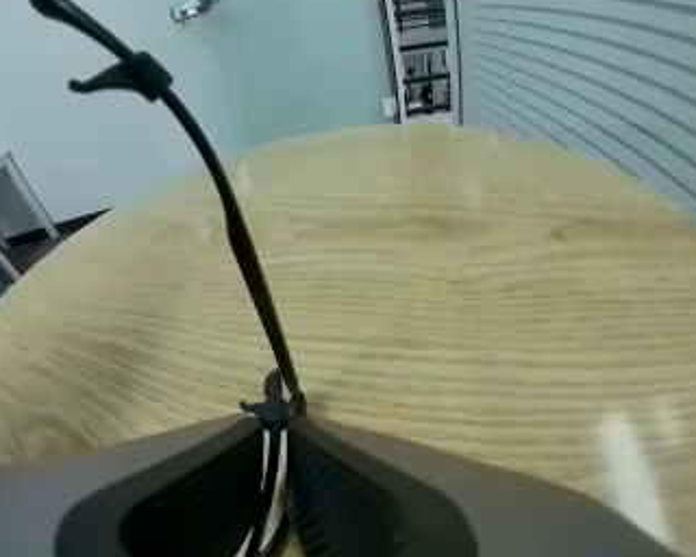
Operator: From where this photo was taken, how far away is point (303, 29)? A rough figure will do.
Robot: approx. 1249 mm
Operator: Which of the two, point (81, 268) or point (573, 355), is further from the camera?
Robot: point (81, 268)
Operator: Point (29, 131) is further than point (383, 240) by how much? A rough figure will do.
Robot: approx. 1149 mm
Operator: Find the depth of point (66, 35). A rough figure will do.
Robot: approx. 1049 mm
Operator: Find the depth of point (57, 312). A rough figure will do.
Robot: approx. 193 mm
Operator: Calculate the distance from point (57, 312) to point (66, 35). A rough figure will do.
Robot: approx. 1962 mm
Operator: Compute the norm of the vector from point (29, 131) to point (573, 355). A rough figure will do.
Robot: approx. 2605 mm
Operator: How far is point (383, 240) located from point (81, 268)? A rough figure will do.
Robot: approx. 259 mm
